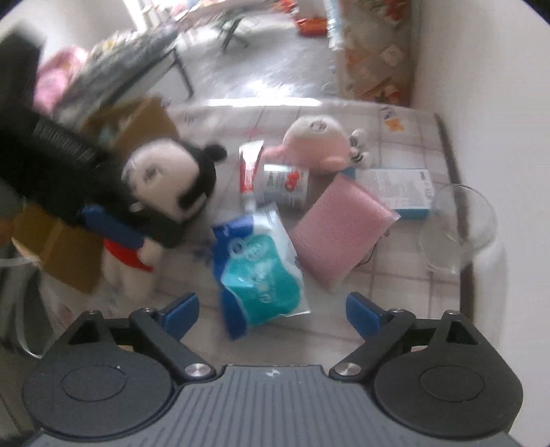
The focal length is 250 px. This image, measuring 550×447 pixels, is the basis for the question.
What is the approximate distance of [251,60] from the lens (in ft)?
5.12

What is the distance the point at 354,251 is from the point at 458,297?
137 millimetres

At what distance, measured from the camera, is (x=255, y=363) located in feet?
0.78

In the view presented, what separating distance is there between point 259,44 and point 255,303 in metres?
2.25

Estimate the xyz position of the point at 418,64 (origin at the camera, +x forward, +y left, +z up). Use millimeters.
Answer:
(465, -367, 431)

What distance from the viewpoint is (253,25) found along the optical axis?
7.064 ft

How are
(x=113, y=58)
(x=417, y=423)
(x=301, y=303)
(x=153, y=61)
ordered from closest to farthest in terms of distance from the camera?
(x=417, y=423) < (x=301, y=303) < (x=113, y=58) < (x=153, y=61)

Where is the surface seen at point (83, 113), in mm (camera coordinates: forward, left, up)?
(710, 732, 470)

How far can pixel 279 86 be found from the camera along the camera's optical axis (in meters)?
1.27

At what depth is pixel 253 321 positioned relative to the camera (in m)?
0.23

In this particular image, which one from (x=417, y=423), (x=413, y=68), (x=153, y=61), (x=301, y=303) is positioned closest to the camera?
(x=417, y=423)

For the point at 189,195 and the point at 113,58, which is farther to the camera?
the point at 113,58

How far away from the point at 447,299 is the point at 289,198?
0.710 feet

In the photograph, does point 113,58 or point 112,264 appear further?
point 113,58

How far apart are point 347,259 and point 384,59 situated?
0.57 m

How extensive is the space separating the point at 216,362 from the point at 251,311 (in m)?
0.08

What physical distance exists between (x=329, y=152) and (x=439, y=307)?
217 mm

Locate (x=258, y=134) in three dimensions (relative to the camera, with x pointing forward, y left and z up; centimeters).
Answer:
(41.9, 2.6, 17.3)

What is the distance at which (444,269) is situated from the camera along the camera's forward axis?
23.6 cm

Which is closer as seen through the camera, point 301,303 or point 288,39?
point 301,303

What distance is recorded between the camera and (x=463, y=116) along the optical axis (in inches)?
10.80

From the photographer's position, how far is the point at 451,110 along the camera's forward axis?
0.32 metres

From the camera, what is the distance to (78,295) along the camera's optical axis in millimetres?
352
